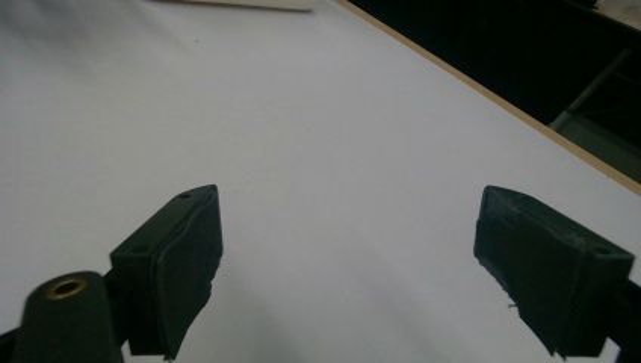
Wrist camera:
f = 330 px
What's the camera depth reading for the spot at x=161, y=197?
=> Approximately 6.6 in.
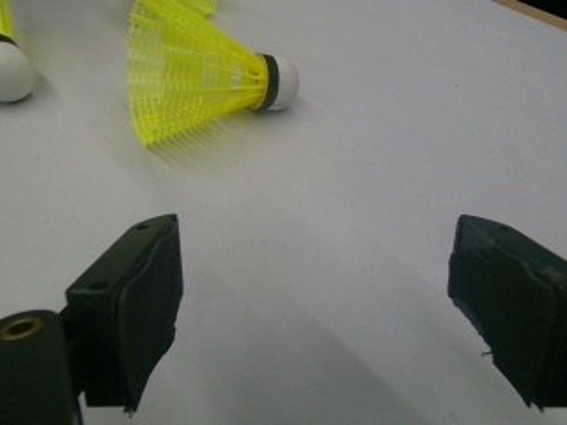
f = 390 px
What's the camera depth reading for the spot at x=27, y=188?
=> Approximately 6.0 in.
